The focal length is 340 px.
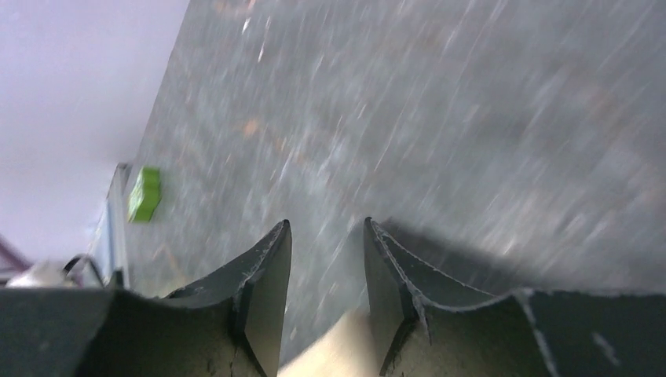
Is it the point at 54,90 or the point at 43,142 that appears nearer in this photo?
the point at 54,90

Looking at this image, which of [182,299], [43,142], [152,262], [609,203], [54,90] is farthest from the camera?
[43,142]

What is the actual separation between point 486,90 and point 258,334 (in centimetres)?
11.0

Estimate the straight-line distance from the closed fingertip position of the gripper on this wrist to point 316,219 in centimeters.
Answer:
3.3

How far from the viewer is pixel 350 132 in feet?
0.56

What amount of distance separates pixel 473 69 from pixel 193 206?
26.8 centimetres

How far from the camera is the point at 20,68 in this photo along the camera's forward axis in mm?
447

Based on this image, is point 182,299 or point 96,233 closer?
point 182,299

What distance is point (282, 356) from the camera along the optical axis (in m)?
0.19

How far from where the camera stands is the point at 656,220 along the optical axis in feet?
0.28

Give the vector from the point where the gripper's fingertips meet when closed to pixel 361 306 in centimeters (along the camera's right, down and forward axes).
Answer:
(1.5, 3.6, 0.3)

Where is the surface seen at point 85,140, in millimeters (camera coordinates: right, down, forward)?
(-401, -80, 551)

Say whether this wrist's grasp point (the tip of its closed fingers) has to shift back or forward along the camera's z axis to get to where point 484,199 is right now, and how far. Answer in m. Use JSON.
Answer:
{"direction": "back", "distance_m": 0.032}

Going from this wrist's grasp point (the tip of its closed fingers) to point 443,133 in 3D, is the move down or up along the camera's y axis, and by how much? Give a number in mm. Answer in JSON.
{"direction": "up", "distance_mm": 39}

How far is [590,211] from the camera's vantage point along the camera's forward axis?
0.313 feet

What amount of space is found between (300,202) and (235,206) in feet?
0.26

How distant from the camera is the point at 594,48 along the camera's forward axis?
0.10m

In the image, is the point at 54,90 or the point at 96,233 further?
the point at 96,233

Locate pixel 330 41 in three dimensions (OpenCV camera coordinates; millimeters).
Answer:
(-1, -84, 192)

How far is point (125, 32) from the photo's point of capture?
18.35 inches

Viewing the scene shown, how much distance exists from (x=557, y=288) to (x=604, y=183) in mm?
33

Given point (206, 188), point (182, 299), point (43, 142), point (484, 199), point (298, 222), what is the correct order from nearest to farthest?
point (182, 299) → point (484, 199) → point (298, 222) → point (206, 188) → point (43, 142)

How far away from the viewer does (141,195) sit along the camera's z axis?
1.292ft

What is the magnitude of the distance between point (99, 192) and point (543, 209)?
0.72 m

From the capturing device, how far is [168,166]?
0.39 m

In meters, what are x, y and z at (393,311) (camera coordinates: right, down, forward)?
(0.014, 0.027, 0.076)

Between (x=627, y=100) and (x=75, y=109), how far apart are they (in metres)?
0.64
